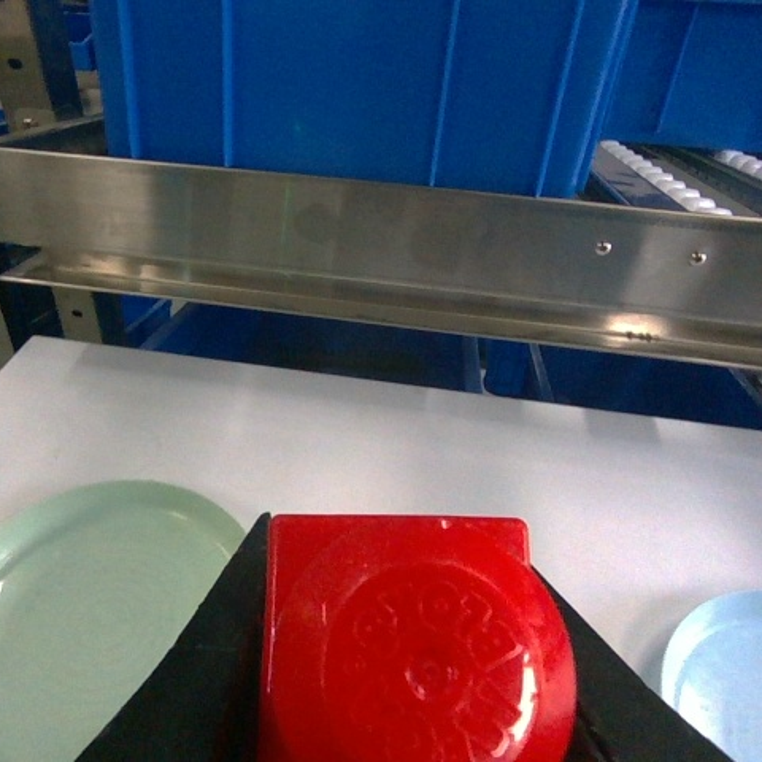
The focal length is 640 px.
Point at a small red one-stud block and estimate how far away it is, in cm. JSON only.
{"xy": [408, 629], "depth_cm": 6.4}
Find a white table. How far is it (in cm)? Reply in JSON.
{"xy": [321, 427], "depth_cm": 48.9}
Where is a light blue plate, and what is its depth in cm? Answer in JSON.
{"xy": [750, 677], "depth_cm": 34.0}
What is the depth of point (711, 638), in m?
0.353
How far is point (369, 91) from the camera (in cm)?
38.4
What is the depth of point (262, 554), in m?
0.078
